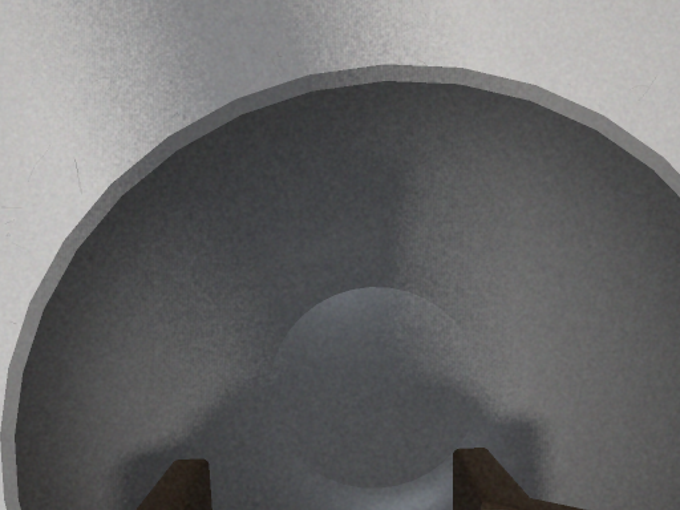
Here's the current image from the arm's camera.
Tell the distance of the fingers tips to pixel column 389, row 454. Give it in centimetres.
approx. 3.9 centimetres
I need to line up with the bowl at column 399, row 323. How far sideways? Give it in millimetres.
21 millimetres to the right
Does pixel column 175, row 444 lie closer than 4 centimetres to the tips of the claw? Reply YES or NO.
NO
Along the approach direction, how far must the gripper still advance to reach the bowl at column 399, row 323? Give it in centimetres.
approx. 3.3 centimetres
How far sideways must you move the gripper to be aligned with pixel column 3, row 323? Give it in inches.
4.1 inches to the left
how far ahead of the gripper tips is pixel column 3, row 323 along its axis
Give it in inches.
approx. 1.5 inches
